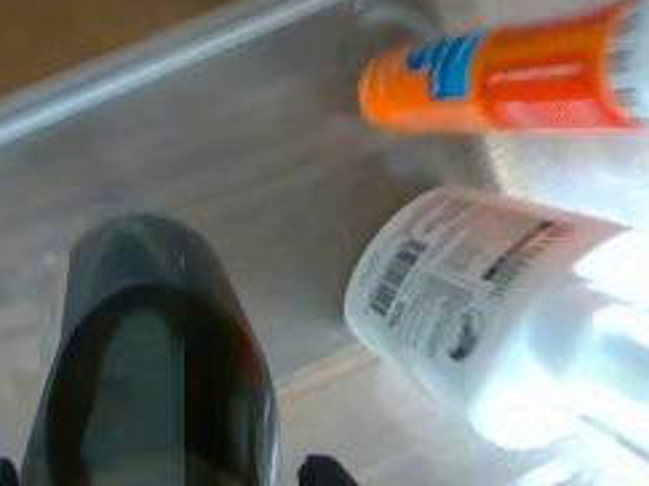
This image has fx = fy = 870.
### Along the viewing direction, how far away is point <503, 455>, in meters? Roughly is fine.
It's about 0.33 m away.

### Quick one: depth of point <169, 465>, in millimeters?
About 89 mm from the camera.

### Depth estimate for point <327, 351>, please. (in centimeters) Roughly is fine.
The depth is 30 cm.

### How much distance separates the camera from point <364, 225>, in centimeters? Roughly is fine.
It's roughly 30 cm from the lens.

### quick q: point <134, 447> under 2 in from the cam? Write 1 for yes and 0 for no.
0

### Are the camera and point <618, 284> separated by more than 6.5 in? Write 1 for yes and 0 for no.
1

